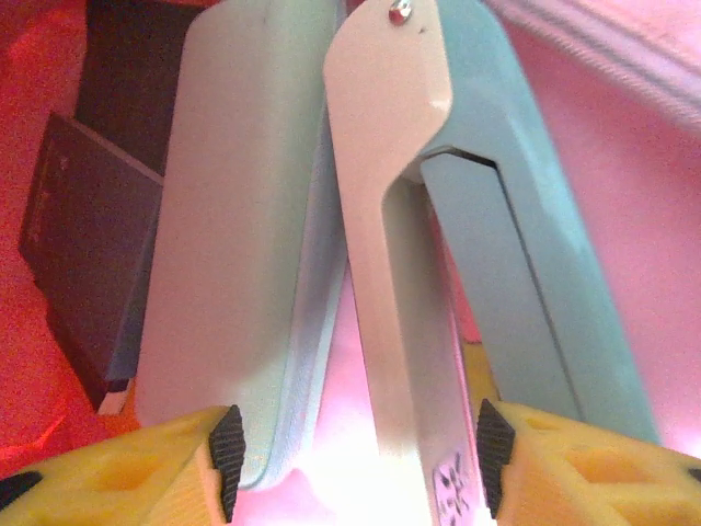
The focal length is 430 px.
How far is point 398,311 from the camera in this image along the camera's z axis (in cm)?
11.1

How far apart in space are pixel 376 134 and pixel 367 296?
0.04 meters

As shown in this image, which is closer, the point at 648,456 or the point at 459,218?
the point at 648,456

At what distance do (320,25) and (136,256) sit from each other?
122mm

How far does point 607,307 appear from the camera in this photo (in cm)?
9.2

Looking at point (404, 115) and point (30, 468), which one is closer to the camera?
point (30, 468)

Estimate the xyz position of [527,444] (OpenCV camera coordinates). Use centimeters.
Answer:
(2.9, 2.8, 6.9)

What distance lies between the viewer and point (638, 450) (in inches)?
2.61

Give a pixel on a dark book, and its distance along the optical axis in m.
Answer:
(77, 218), 0.219 m

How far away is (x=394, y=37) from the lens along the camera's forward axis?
0.11 metres

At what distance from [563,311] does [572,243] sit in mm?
15

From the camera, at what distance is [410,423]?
0.11 metres

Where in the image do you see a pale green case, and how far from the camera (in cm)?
[236, 218], 14.0 cm

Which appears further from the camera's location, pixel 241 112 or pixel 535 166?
pixel 241 112

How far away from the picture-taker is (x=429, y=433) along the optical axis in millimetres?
110

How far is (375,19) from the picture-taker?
116 mm

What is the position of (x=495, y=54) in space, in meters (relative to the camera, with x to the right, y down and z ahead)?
(0.034, -0.050, 0.102)

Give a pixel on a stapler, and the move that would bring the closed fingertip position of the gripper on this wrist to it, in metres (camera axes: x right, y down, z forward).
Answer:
(410, 284), offset (0.014, -0.030, 0.021)

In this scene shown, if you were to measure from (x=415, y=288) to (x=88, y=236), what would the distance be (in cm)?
17.7

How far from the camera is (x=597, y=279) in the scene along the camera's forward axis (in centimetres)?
9.3
